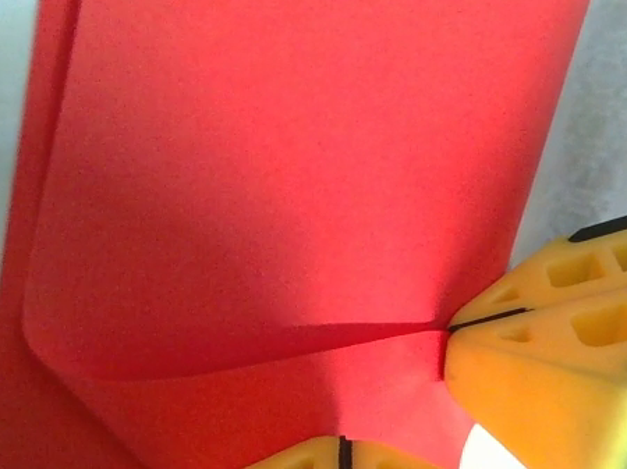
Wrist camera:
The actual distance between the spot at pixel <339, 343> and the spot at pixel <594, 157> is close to 9.6 centimetres.
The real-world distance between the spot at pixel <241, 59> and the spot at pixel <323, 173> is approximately 2.1 centimetres.
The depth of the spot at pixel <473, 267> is 11.4 centimetres.
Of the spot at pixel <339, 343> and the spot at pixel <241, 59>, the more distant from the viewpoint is the spot at pixel <339, 343>.
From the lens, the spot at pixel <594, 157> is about 14.4 centimetres away.
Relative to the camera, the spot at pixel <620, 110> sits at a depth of 14.9 centimetres.
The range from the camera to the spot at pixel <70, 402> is 6.2 centimetres.
